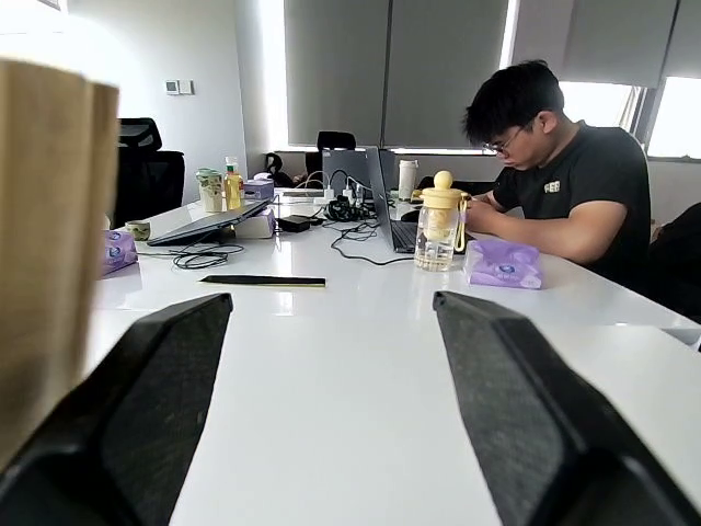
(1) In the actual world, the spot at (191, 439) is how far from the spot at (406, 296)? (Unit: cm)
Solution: 48.6 cm
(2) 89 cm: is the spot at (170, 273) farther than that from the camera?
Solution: no
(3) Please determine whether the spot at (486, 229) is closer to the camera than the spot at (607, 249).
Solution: no
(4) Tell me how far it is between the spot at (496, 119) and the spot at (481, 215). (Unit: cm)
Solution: 24.0 cm
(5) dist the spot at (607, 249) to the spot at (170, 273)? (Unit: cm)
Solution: 89.5 cm
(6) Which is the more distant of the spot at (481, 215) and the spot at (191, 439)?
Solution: the spot at (481, 215)
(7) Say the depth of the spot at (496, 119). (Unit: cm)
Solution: 84.8 cm
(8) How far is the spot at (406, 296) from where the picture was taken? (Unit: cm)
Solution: 54.2 cm
